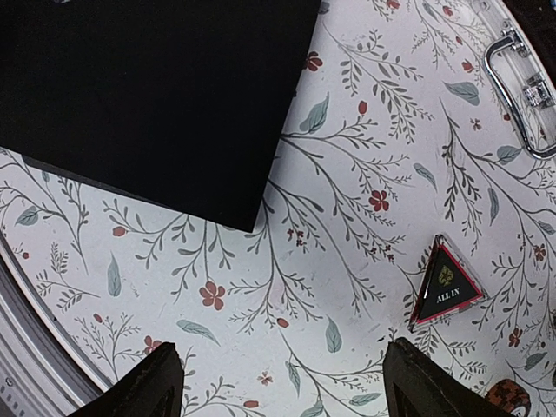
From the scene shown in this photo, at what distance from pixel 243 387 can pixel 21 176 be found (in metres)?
0.244

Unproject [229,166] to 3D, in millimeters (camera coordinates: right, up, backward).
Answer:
(-29, 24, -173)

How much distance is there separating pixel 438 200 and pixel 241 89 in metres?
0.149

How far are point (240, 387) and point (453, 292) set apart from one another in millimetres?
163

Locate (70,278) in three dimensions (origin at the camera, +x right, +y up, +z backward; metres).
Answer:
(-0.157, -0.054, -0.181)

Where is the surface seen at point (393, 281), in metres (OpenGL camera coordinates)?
(0.075, -0.049, -0.181)

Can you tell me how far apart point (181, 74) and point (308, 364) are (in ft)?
0.700

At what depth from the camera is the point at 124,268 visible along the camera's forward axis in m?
0.181

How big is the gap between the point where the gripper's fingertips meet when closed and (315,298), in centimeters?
9.0

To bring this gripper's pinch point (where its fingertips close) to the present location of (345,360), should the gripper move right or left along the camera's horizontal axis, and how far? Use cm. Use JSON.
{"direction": "right", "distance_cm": 4.3}

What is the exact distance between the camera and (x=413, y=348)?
3.13 inches

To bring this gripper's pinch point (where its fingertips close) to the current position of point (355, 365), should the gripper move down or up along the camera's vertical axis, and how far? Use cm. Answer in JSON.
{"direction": "down", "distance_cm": 5.7}

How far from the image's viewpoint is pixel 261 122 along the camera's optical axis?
0.567 ft

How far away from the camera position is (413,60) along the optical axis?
18.4 cm

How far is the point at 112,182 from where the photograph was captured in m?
0.179

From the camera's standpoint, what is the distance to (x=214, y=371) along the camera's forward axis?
7.08 inches

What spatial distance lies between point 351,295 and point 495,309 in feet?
0.413

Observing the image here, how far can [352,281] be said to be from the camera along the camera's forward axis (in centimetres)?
18.1

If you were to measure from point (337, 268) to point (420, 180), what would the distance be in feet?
0.265

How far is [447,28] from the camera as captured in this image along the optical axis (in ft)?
0.608

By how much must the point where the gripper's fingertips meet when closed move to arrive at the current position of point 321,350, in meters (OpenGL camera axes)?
(0.026, -0.043, -0.087)

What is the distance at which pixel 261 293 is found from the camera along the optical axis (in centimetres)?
18.1
